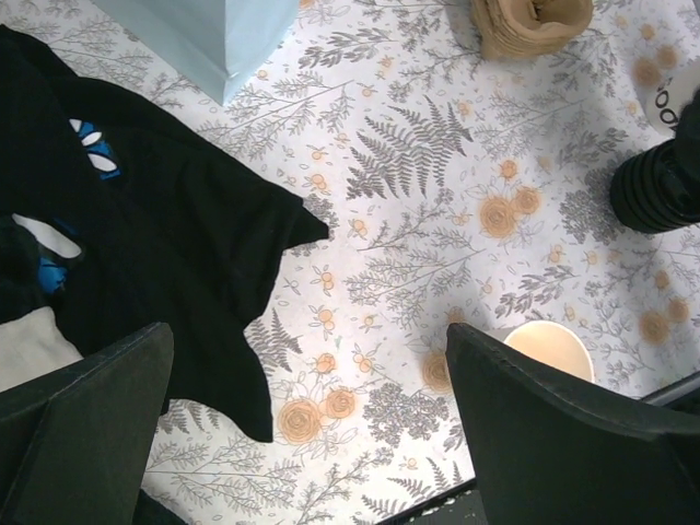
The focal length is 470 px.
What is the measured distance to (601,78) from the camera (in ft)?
1.875

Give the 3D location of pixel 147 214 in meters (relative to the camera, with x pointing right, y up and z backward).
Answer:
(-0.162, 0.038, -0.365)

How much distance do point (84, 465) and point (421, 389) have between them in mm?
403

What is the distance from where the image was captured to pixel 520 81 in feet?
1.774

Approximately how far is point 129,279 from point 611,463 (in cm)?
35.0

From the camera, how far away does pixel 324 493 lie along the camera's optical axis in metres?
0.424

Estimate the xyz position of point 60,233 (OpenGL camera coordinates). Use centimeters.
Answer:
(-22.3, 2.2, -34.5)

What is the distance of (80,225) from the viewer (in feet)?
1.090

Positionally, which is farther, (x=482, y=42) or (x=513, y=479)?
(x=482, y=42)

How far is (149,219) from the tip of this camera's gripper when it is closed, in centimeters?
26.8

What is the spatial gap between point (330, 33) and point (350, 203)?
0.182m

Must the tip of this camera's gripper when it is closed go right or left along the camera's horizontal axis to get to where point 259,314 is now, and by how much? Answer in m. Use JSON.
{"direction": "left", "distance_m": 0.066}

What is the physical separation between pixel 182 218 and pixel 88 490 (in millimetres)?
328

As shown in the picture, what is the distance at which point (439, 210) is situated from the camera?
0.493 metres

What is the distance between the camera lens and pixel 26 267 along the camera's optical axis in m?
0.319

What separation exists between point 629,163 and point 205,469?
52.9 cm

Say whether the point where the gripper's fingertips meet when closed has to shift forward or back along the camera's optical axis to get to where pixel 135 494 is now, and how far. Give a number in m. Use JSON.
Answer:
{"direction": "back", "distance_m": 0.034}

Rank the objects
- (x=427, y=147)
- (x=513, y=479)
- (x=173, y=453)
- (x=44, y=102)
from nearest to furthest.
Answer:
1. (x=513, y=479)
2. (x=44, y=102)
3. (x=173, y=453)
4. (x=427, y=147)

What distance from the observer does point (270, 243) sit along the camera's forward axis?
39.1 cm

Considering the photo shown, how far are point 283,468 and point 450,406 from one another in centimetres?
17.1

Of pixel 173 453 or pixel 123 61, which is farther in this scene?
pixel 123 61

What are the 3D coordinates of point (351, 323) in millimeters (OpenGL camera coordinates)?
(1, -58, -452)

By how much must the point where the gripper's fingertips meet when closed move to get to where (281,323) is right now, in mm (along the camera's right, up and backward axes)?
(-52, -36, -286)

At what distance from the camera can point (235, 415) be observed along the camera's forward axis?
0.397 m

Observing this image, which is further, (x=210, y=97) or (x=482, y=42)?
(x=482, y=42)

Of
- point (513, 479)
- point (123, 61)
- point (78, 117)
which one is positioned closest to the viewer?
point (513, 479)

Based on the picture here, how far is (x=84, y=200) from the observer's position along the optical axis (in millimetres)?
332
